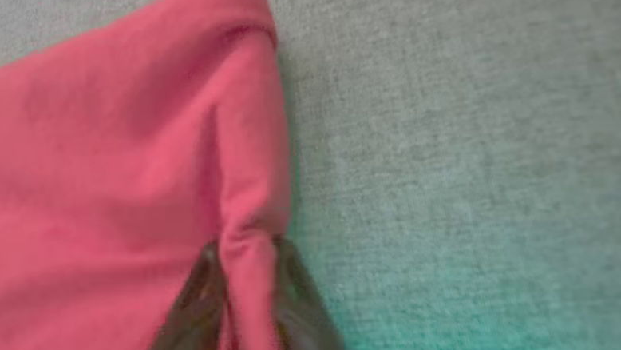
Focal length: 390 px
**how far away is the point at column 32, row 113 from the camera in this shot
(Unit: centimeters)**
Close to 9.8 cm.

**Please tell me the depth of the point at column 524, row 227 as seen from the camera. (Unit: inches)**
I'd estimate 3.7 in.

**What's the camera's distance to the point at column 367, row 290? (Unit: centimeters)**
9.4 cm.

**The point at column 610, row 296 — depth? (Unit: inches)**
3.4 in or so.

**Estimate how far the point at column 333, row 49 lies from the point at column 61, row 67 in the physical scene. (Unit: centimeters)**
Close to 7.4 cm.

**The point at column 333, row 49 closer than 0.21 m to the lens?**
yes

